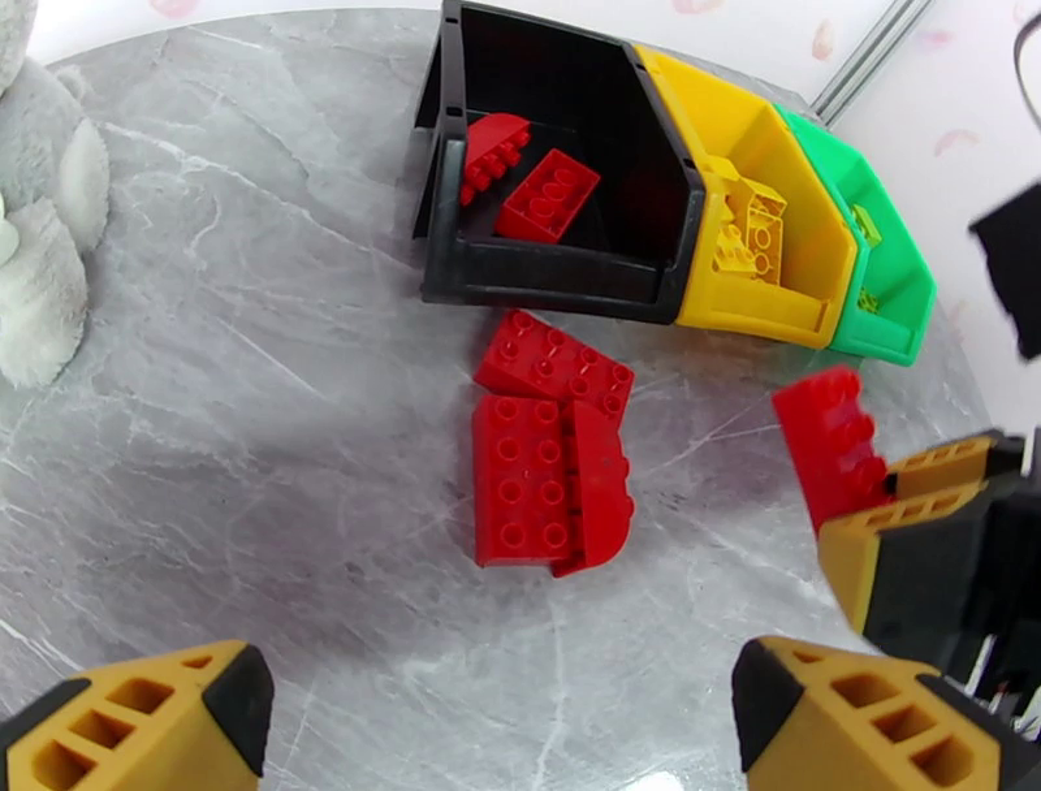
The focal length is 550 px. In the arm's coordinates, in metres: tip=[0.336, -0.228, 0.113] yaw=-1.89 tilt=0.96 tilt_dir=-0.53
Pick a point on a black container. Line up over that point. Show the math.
Black container: at (583, 89)
Where the gripper would land: (422, 661)
Error right in the image ≈ 0.069 m
Error up in the image ≈ 0.314 m
Image right, in the arm's axes = (cos(yaw), sin(yaw)) = (cos(-1.89), sin(-1.89)) = (-0.314, -0.949)
Image up, in the arm's axes = (-sin(yaw), cos(yaw)) = (0.949, -0.314)
Move = error right × image right + error up × image up = 0.069 × (-0.314, -0.949) + 0.314 × (0.949, -0.314) = (0.276, -0.164) m
Target = tip + move = (0.336, -0.228) + (0.276, -0.164) = (0.612, -0.392) m
Distance to move = √(0.276² + (-0.164)²) = 0.321 m
Lined up before moving (within 0.02 m)? 0.321 ≥ 0.02, so no
